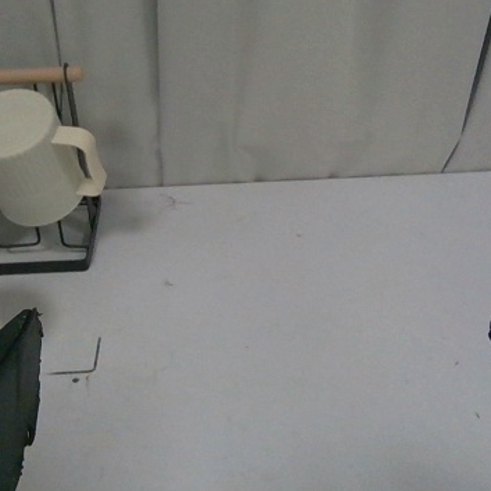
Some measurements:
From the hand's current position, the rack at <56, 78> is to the left.
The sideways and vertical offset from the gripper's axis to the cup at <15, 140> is 152mm to the left and 112mm down.
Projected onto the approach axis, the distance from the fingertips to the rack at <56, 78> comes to 402mm.
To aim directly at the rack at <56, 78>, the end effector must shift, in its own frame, down.
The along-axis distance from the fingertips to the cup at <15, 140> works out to 312mm.
